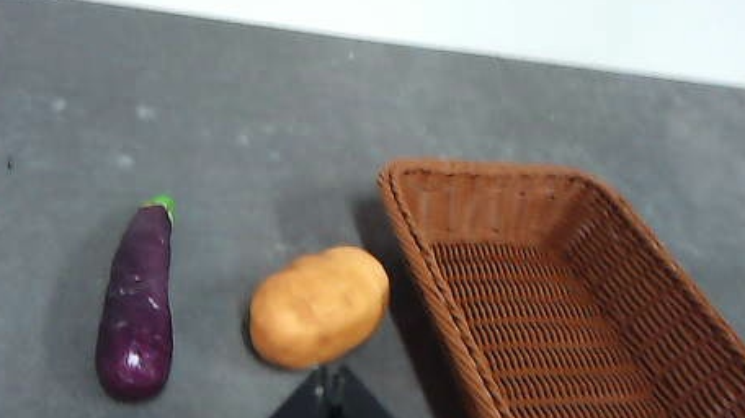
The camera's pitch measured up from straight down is 55 degrees.
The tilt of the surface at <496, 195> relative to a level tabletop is 79 degrees.
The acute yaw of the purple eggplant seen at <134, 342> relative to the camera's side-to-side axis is 80 degrees.
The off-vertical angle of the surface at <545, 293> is 88 degrees.
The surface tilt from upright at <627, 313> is 17 degrees.
